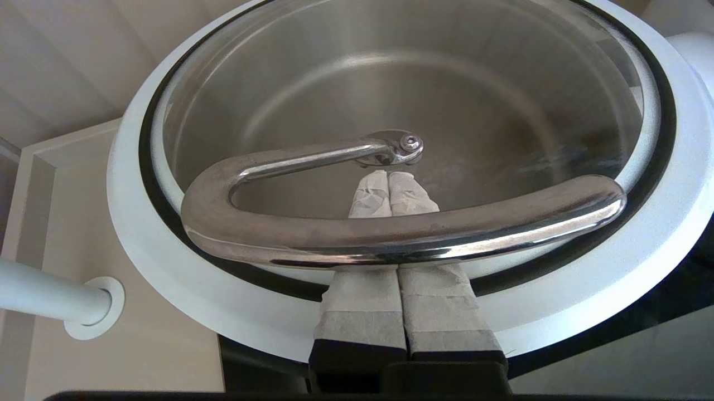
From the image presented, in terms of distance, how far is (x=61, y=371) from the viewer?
0.304m

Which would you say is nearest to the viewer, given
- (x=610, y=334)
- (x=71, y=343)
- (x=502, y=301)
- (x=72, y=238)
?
(x=502, y=301)

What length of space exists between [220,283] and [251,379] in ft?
0.609

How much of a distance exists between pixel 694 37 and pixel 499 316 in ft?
1.058

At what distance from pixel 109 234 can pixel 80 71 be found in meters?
0.176

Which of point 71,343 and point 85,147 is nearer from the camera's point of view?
point 71,343

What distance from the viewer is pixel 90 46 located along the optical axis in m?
0.362

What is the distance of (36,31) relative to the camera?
0.339 m

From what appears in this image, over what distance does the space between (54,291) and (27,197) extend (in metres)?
0.161

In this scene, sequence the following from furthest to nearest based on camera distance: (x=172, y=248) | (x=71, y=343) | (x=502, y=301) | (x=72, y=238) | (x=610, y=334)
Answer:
(x=72, y=238) → (x=71, y=343) → (x=610, y=334) → (x=172, y=248) → (x=502, y=301)

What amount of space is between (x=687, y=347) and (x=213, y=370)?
36.8 cm

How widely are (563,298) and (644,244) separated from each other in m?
0.040

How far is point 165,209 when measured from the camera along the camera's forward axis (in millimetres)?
166

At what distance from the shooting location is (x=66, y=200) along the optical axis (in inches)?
15.51

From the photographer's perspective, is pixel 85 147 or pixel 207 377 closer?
pixel 207 377

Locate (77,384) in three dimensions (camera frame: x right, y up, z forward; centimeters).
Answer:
(-23.4, -14.9, 29.9)

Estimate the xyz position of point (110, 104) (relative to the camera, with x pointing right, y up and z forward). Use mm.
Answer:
(-287, 117, 416)

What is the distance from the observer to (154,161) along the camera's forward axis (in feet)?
0.612

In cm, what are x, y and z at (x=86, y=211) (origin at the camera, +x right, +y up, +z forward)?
(-29.1, -0.6, 38.4)

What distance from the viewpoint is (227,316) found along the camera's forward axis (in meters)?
0.134

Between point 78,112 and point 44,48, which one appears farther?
point 78,112

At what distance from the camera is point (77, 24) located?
0.344 m

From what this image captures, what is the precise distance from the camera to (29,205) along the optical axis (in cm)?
37.3
